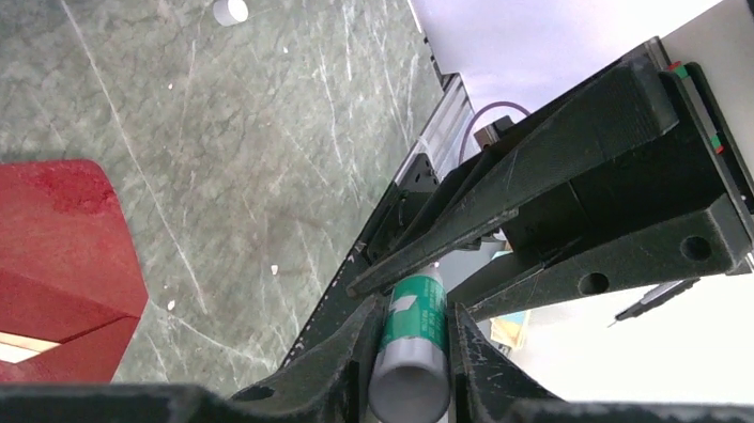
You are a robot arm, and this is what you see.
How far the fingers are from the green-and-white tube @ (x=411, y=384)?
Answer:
Around 3.8 centimeters to the green-and-white tube @ (x=411, y=384).
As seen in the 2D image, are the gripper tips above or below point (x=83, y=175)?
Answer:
The gripper tips appear below point (x=83, y=175) in the 2D image.
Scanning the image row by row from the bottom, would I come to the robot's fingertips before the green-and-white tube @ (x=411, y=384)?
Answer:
No.
